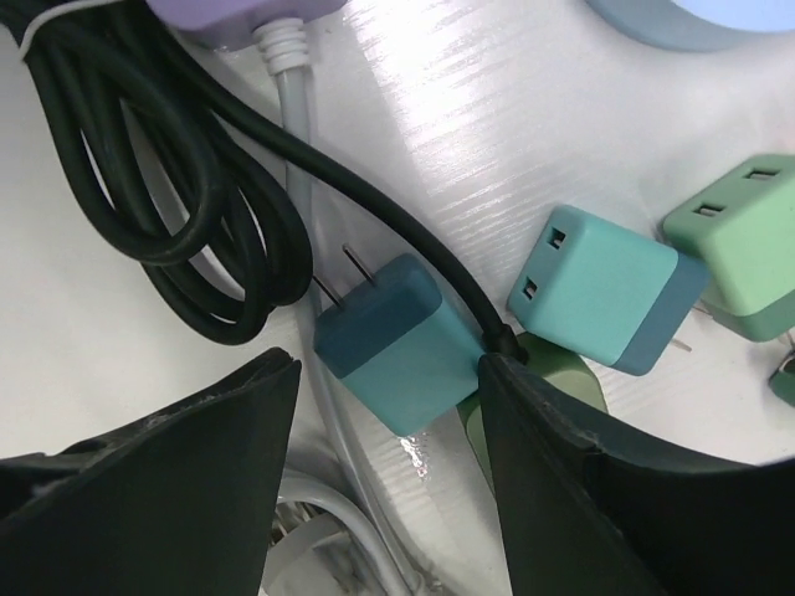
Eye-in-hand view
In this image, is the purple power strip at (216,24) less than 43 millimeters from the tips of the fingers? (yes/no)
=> no
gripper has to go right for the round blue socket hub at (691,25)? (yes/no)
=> yes
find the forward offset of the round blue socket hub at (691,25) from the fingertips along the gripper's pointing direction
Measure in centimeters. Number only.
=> 5.0
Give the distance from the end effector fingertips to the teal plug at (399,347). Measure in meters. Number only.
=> 0.005
